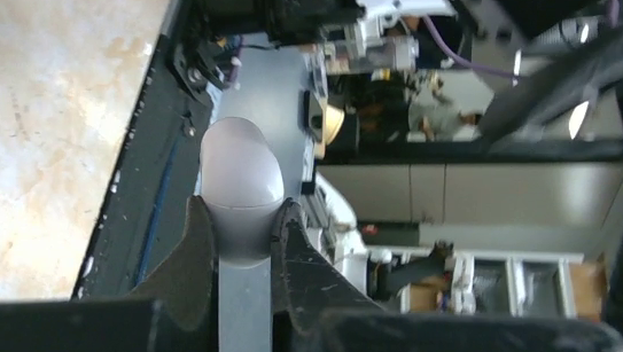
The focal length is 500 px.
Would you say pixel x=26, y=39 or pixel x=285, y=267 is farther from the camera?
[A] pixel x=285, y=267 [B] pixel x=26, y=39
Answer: [B] pixel x=26, y=39
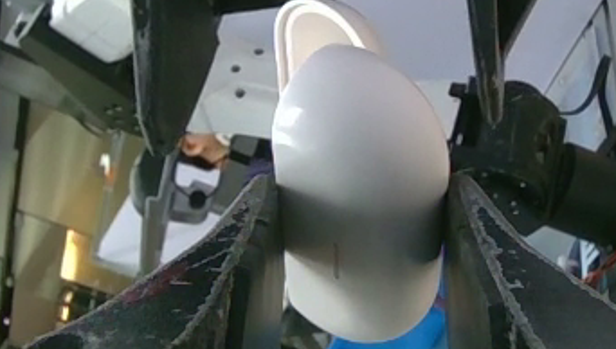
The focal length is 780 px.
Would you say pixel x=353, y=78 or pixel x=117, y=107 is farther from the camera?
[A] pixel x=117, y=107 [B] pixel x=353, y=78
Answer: [A] pixel x=117, y=107
